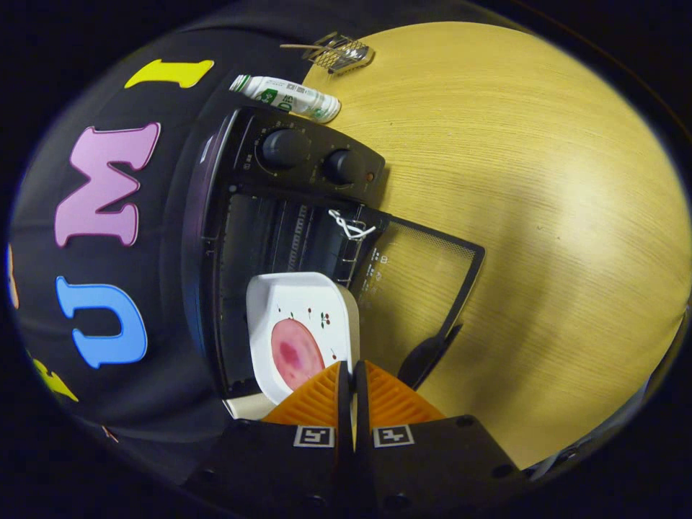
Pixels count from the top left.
pixel (x=465, y=399) z distance from camera (inches): 7.3
pixel (x=394, y=290) depth from viewpoint (inches): 9.7
pixel (x=504, y=217)–pixel (x=357, y=218) distance (inches): 5.6
depth to pixel (x=422, y=331) (inches): 8.9
line length pixel (x=388, y=233) to pixel (x=465, y=399) (inches): 9.0
